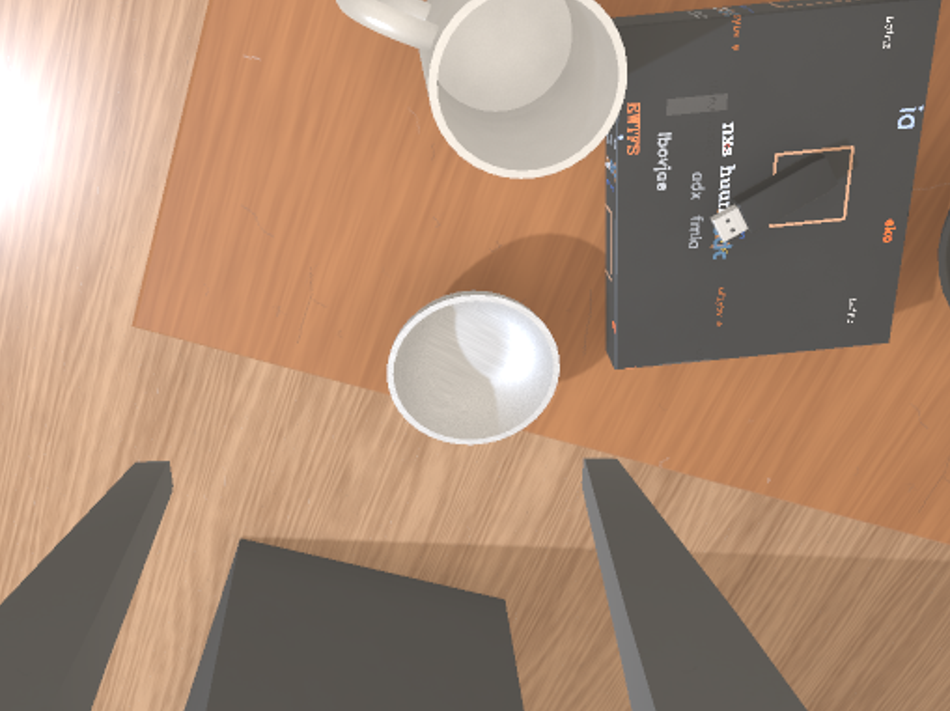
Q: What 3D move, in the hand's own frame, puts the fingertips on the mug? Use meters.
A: 0.042 to the right, then 0.014 up, then 0.272 forward
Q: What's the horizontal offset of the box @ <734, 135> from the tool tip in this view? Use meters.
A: 0.140 to the right
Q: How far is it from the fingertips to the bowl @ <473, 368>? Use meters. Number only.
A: 0.306
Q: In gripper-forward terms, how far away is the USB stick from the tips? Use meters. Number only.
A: 0.251
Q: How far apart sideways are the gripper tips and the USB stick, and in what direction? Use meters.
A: 0.160 to the right
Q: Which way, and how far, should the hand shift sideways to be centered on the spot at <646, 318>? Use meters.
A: 0.111 to the right
